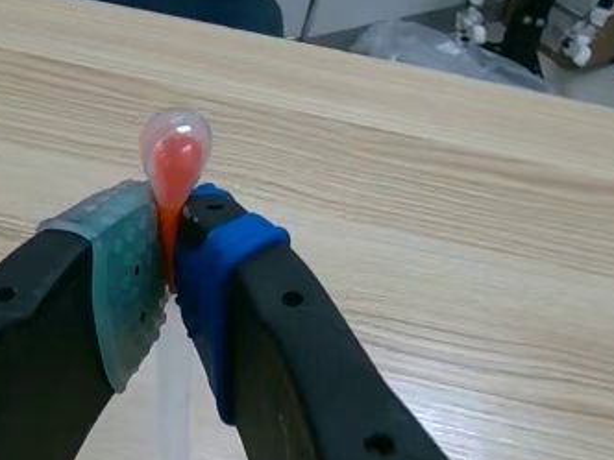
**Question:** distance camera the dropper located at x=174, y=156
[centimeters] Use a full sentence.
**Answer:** The dropper located at x=174, y=156 appears at a camera distance of 11.8 cm.

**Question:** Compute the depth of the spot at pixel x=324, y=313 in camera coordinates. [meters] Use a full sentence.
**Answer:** The range from the camera to the spot at pixel x=324, y=313 is 0.086 m.

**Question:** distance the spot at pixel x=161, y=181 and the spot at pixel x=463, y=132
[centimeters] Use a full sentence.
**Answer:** The straight-line distance between the spot at pixel x=161, y=181 and the spot at pixel x=463, y=132 is 34.1 cm.

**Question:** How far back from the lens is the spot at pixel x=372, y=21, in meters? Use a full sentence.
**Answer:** The z-distance from the camera to the spot at pixel x=372, y=21 is 1.741 m.

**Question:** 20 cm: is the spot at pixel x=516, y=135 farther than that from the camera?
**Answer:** yes

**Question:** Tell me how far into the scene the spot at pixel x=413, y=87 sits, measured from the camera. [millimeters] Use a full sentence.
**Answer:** Along the camera's viewing axis, the spot at pixel x=413, y=87 is 459 mm out.

